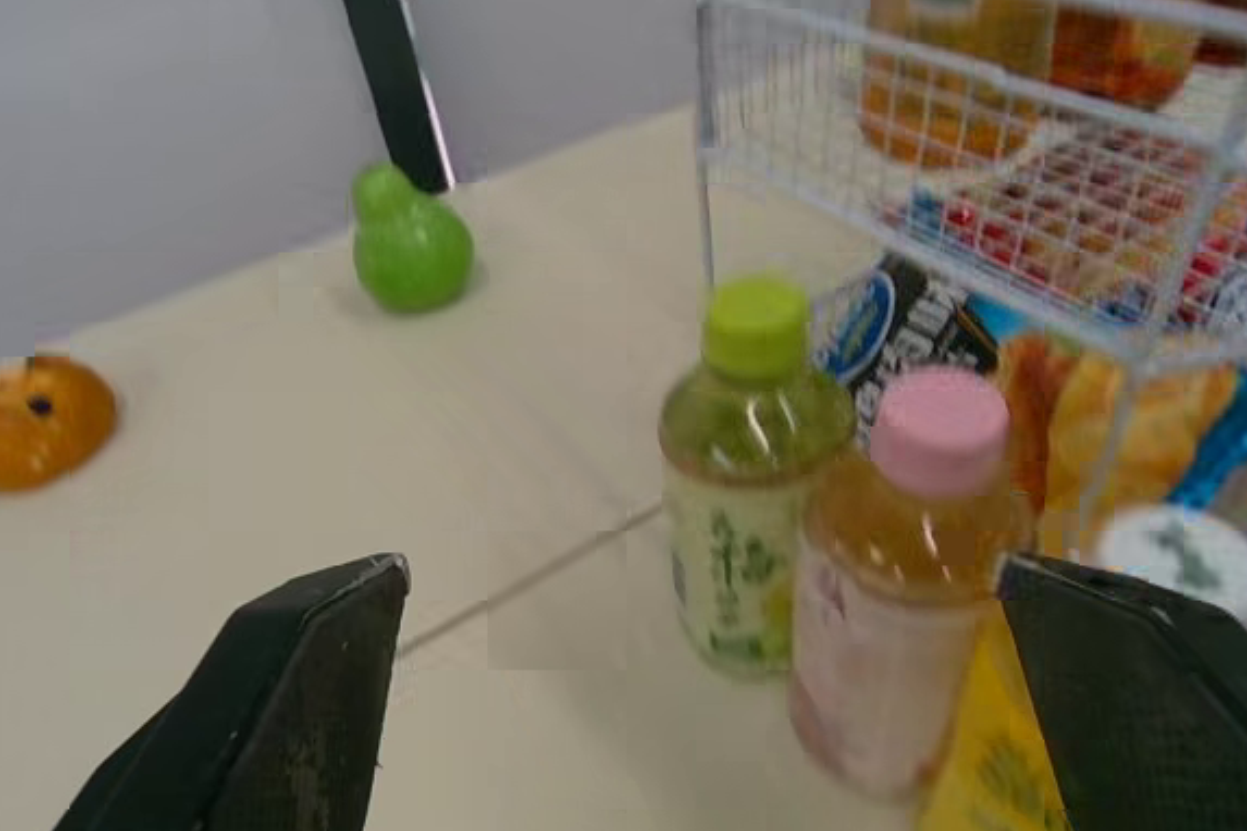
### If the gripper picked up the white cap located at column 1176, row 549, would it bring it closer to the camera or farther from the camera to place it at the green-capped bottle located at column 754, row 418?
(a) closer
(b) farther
b

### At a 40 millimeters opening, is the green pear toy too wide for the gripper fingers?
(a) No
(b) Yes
b

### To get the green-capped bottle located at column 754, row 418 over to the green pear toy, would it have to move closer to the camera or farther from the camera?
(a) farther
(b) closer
a

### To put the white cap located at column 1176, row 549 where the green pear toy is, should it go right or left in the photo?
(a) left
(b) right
a

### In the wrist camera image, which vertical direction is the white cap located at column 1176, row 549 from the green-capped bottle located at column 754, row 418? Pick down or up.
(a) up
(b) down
b

